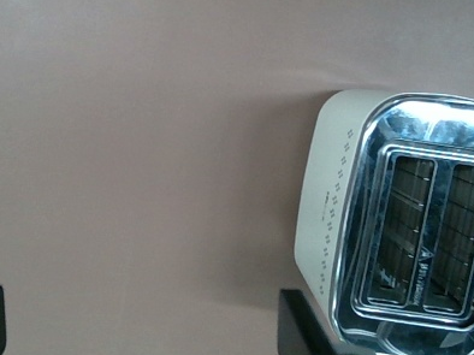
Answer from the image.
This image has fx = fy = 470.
Are my fingertips within 210 millimeters of the toaster at (415, 176)?

nope

